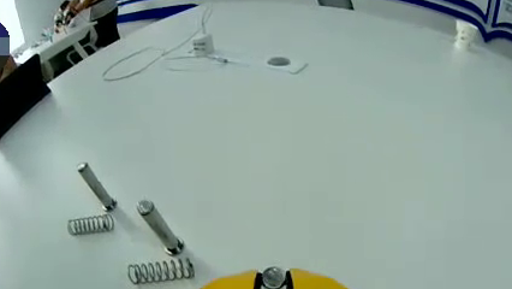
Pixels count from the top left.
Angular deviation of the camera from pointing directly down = 49°
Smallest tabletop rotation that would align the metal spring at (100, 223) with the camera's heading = 83°
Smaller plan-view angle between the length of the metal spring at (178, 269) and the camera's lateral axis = 12°
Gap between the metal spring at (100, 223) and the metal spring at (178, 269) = 4.7 cm
